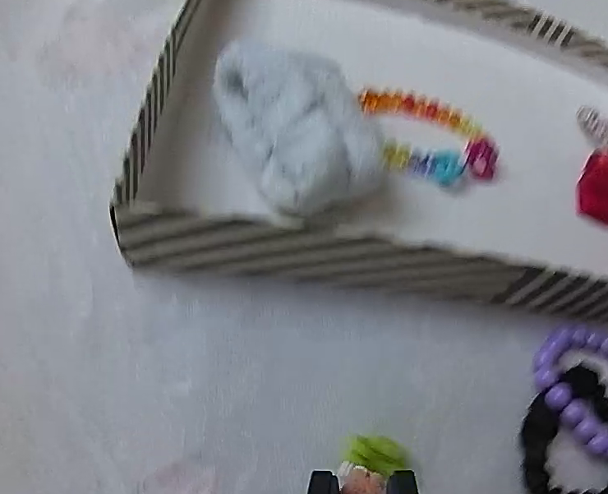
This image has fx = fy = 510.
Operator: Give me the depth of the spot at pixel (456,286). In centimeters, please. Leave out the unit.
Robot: 18.7
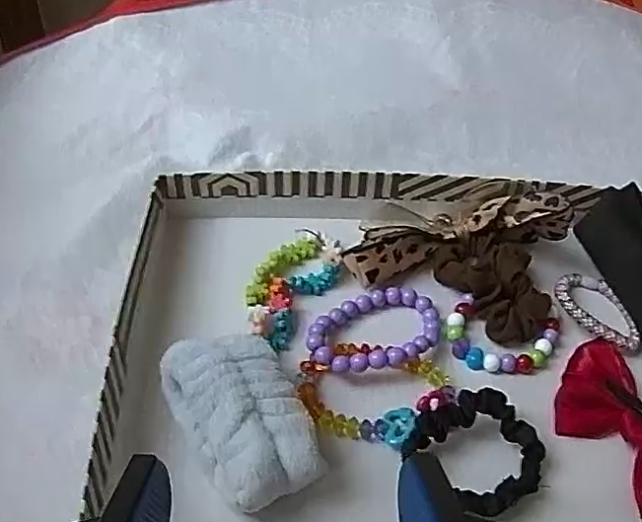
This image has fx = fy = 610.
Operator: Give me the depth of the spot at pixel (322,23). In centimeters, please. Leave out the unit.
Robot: 47.5
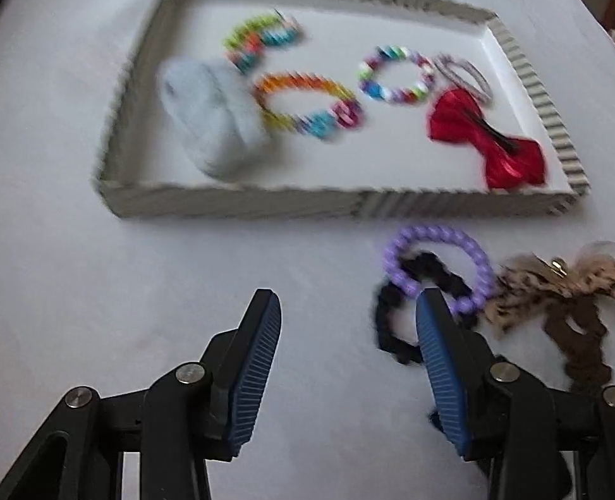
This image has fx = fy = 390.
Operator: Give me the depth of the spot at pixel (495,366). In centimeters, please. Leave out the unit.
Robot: 7.8
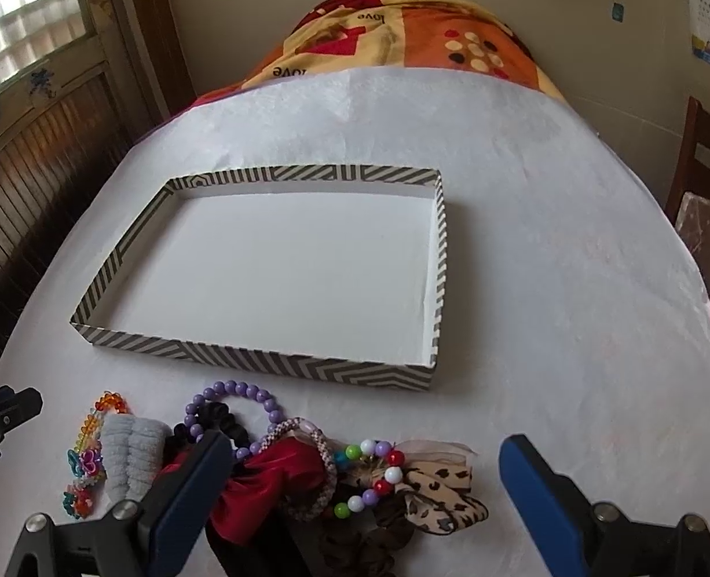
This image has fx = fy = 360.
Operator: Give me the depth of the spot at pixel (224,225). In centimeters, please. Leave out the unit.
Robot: 37.2
